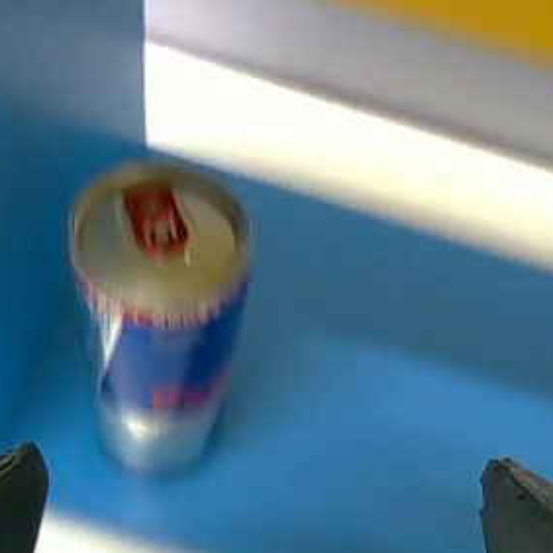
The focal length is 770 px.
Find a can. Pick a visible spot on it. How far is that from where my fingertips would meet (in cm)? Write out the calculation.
Where the fingertips would meet: at (260, 473), depth: about 14.9 cm
Can: at (157, 230), depth: about 21.6 cm
Forward = object depth - fingertip depth = 21.6 - 14.9 = 6.7 cm
Right of the fingertips: about -3.2 cm
Down from the fingertips: about -6.0 cm
Straight-line distance = sqrt(forward^2 + right^2 + down^2) = sqrt(6.7^2 + (-3.2)^2 + (-6.0)^2) = 9.5 cm
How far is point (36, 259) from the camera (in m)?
0.297
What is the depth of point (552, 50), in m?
0.095
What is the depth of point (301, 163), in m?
0.422
